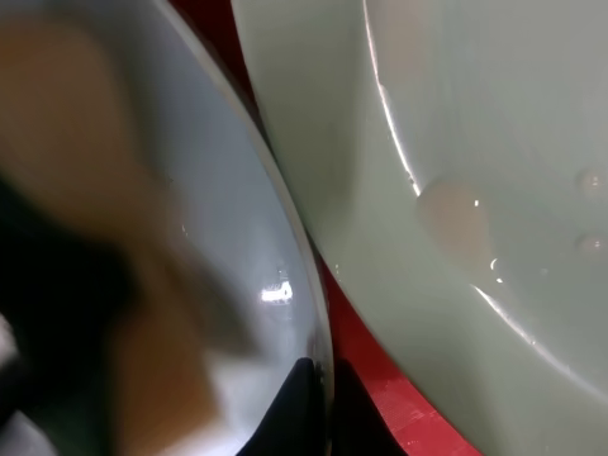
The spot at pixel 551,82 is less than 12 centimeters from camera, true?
yes
